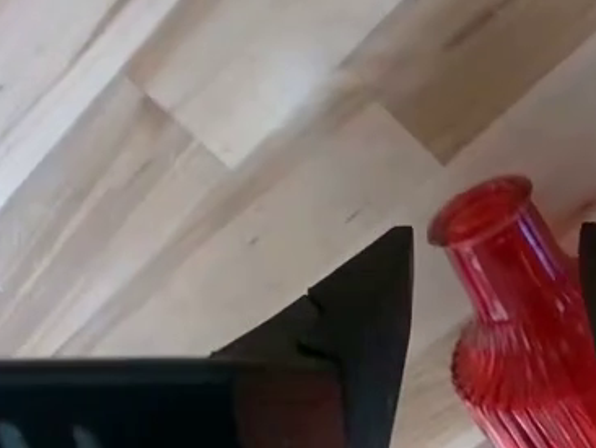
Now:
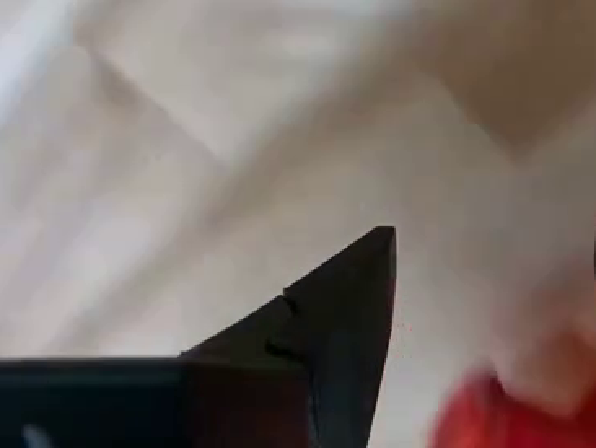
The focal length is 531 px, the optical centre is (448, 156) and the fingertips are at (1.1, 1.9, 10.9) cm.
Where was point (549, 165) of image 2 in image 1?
[471, 161]
